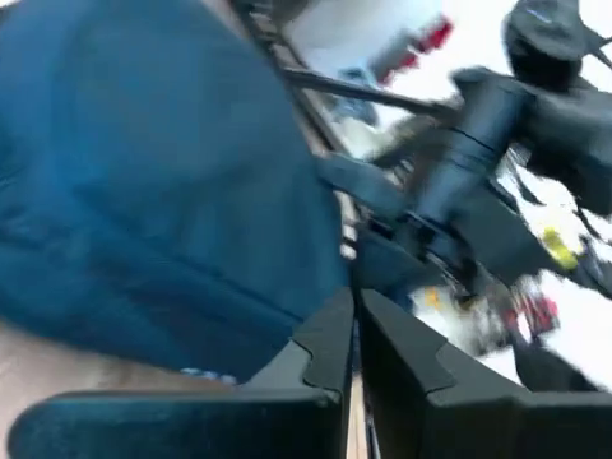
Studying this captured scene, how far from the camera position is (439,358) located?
0.07 m

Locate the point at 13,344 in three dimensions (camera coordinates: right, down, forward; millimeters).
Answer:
(-120, 47, 170)

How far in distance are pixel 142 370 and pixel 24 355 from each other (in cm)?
5.9

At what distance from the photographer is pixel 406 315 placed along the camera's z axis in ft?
0.28

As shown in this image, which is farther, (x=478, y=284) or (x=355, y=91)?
(x=355, y=91)

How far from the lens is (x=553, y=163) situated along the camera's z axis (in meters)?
0.26

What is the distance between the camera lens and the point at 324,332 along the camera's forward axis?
76 millimetres

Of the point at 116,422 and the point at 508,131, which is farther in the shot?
the point at 508,131

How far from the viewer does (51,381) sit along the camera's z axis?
0.18m

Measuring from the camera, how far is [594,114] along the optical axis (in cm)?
23.4

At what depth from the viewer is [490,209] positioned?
26.2cm

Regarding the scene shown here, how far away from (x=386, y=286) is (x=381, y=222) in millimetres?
47

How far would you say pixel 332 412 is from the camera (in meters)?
0.03

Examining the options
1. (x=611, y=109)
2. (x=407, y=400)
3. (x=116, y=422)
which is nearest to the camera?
(x=116, y=422)

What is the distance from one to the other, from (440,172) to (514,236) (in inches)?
2.45

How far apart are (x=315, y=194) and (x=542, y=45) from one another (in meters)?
0.18

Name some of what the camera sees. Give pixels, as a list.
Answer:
- backpack (123,191)

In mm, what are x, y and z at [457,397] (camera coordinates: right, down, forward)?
(20, 22, 54)
